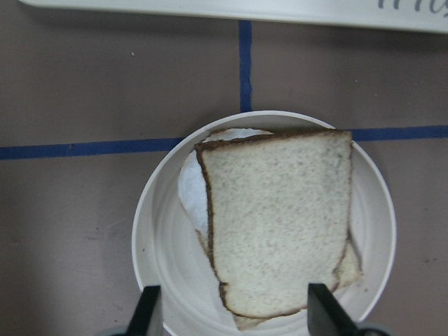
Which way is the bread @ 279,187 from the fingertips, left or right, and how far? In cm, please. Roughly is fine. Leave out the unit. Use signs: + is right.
+4
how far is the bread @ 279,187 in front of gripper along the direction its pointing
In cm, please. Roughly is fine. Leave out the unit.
8
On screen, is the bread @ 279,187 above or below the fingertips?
above
